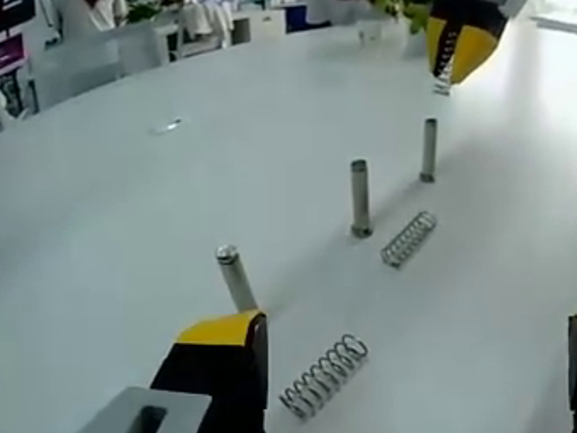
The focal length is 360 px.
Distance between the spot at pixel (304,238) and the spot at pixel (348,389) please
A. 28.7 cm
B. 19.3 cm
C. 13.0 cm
C
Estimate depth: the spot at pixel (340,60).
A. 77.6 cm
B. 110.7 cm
A
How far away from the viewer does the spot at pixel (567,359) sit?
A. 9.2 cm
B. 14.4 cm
B
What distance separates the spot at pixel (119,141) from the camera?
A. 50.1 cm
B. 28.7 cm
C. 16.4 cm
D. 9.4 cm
A
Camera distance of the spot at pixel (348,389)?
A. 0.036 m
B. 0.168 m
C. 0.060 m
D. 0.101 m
B
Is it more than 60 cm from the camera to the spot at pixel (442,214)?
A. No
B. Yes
A
